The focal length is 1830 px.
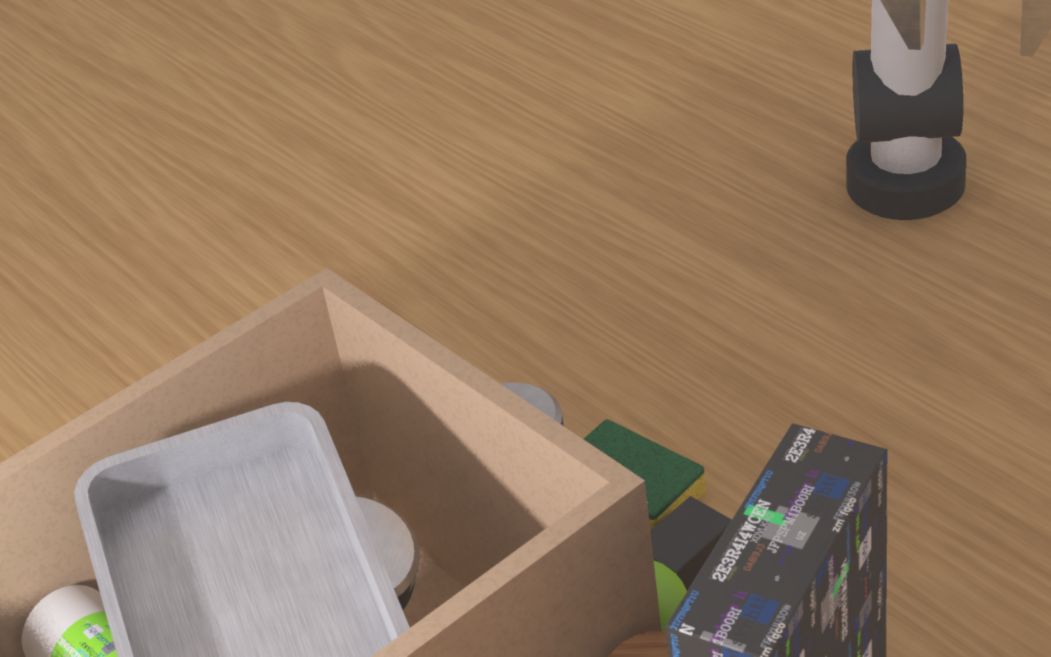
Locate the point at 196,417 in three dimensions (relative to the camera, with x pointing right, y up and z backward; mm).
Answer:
(-209, -57, -1163)

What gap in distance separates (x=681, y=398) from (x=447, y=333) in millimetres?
210

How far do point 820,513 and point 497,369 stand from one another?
0.519m

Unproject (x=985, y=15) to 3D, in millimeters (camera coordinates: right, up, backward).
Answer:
(443, 301, -1759)

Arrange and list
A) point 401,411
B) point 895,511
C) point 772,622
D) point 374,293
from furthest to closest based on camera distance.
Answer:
point 374,293, point 895,511, point 401,411, point 772,622

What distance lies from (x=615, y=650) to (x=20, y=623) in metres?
0.375

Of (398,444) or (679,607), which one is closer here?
(679,607)

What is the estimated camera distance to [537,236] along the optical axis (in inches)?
61.91

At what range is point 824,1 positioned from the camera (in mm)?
1816

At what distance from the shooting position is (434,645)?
94.9 centimetres

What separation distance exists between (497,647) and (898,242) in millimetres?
656

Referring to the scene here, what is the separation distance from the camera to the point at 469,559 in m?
1.232

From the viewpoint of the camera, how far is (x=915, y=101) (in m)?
1.465

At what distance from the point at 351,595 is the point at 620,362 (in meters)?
0.432

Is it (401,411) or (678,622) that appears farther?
(401,411)

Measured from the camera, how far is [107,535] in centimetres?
109.7

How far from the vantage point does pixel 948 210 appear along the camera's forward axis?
1.530m

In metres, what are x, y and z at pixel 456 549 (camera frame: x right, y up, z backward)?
(-0.047, -0.150, -1.240)

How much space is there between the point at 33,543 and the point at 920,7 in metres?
0.619

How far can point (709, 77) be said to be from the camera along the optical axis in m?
1.734

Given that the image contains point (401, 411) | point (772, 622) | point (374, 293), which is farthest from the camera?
point (374, 293)

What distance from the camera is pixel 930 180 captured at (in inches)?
59.32

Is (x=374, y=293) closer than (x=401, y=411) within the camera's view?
No
